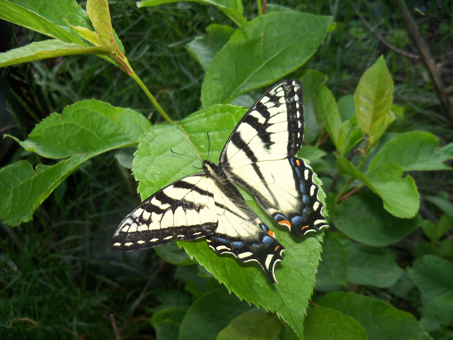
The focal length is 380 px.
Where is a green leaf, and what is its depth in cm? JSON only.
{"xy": [86, 130], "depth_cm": 12.7}
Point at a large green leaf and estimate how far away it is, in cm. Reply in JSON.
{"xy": [262, 54], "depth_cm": 13.9}
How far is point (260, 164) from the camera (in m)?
0.145
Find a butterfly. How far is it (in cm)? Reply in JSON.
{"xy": [224, 201], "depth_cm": 13.7}
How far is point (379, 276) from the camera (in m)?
0.163
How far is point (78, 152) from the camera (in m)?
0.127
